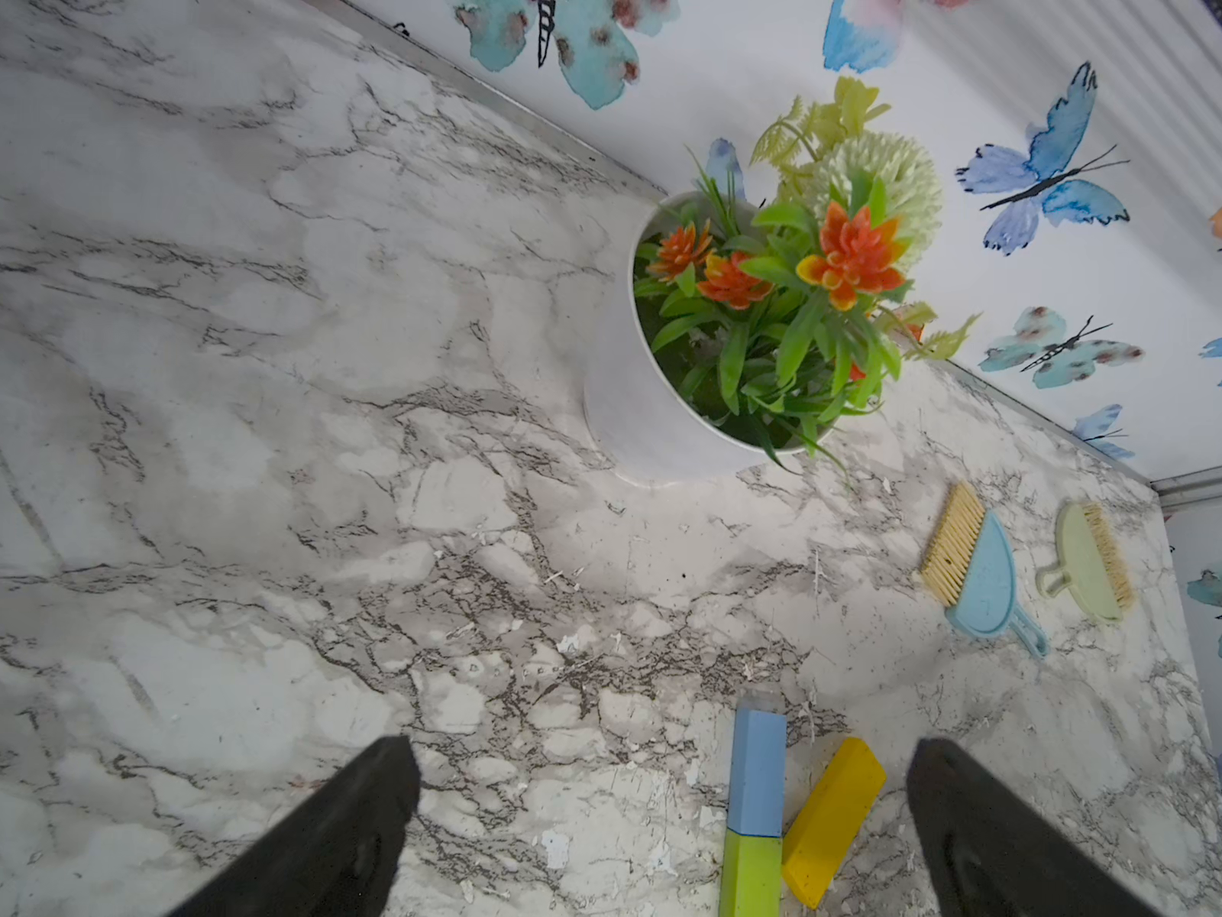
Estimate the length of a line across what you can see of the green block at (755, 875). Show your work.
Actual size ≈ 3.4 cm
Edges: (722, 873), (780, 877)
Size in the image = √((780 - 722)² + (877 - 873)²) = 58 px
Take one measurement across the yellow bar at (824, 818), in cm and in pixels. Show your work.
Actual size ≈ 3.8 cm
Edges: (804, 807), (856, 835)
Size in the image = √((856 - 804)² + (835 - 807)²) = 59 px
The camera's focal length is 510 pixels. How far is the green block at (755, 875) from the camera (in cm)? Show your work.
Distance = focal length × actual size / size in the image = 510 × 3.4 / 58 = 29.9 cm
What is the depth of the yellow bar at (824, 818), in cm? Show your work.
Distance = focal length × actual size / size in the image = 510 × 3.8 / 59 = 32.8 cm
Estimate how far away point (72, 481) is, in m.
0.210
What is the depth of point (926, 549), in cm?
44.1
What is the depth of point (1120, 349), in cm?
51.9
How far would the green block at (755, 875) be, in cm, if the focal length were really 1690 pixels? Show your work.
Distance = focal length × actual size / size in the image = 1690 × 3.4 / 58 = 99.1 cm
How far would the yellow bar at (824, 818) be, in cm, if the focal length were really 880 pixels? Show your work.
Distance = focal length × actual size / size in the image = 880 × 3.8 / 59 = 56.7 cm
